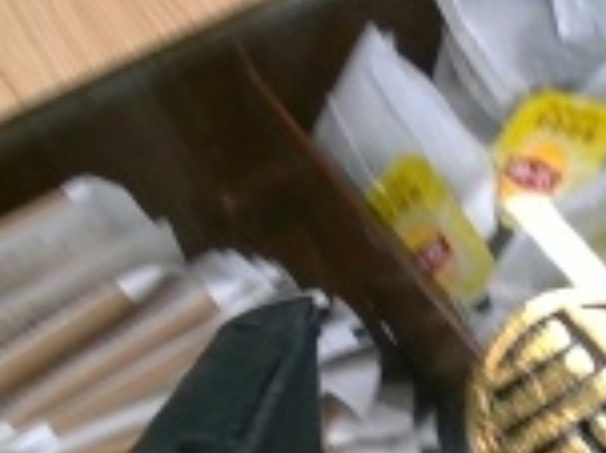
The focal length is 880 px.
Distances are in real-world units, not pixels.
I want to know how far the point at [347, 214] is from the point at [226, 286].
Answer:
0.029 m
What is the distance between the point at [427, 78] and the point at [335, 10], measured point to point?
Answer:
0.026 m
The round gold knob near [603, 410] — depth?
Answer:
0.097 m
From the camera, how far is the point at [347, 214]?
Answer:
0.173 m
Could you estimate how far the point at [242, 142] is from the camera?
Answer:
0.207 m
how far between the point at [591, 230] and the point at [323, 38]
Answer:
0.080 m
